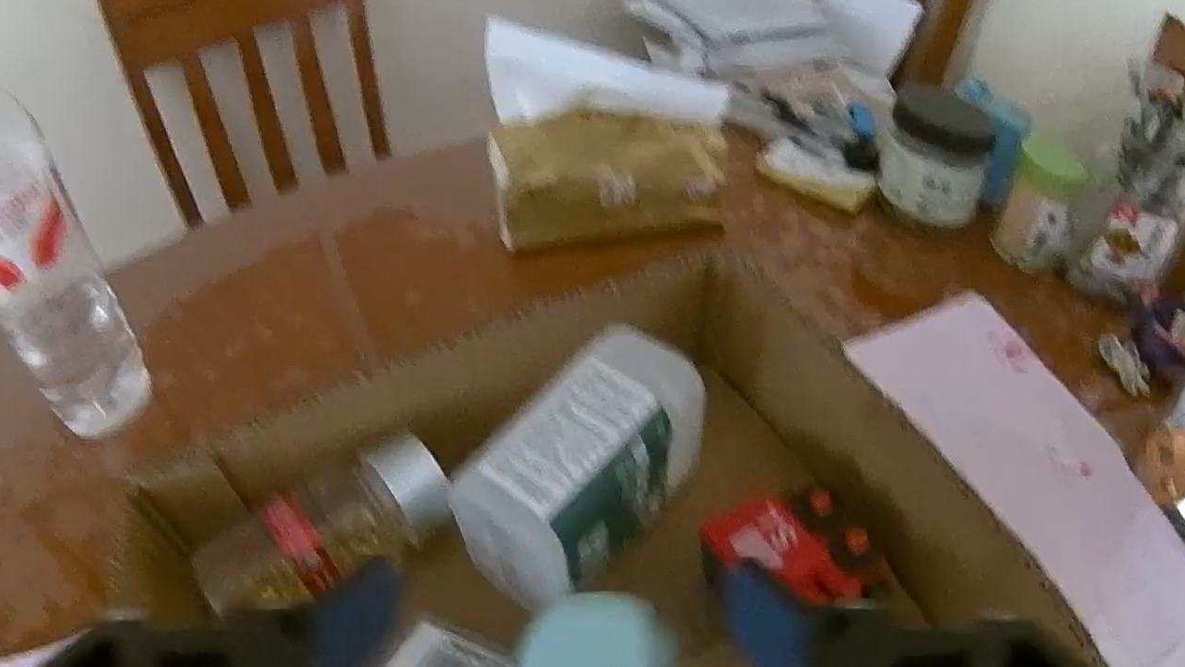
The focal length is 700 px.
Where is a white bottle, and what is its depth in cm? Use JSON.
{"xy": [588, 461], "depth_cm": 20.2}
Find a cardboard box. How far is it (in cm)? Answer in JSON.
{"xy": [790, 415], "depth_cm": 26.7}
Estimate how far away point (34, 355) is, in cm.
27.3
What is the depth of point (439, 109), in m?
1.113
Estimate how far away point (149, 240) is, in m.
1.004
